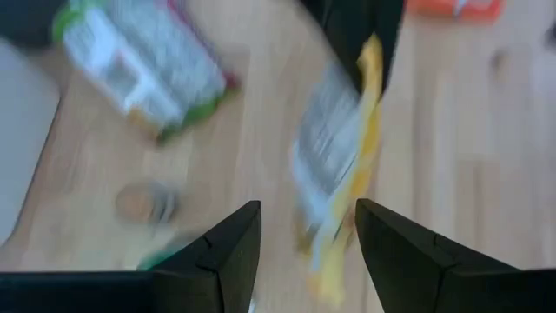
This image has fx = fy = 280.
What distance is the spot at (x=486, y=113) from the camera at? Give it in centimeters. 31.7 centimeters
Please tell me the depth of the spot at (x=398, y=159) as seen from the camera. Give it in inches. 11.9 inches
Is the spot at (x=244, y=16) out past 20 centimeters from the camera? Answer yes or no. yes
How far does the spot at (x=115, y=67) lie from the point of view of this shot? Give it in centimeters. 24.2 centimeters
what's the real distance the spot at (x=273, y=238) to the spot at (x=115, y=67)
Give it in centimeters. 21.2 centimeters
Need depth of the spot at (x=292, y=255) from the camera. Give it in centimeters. 27.9 centimeters
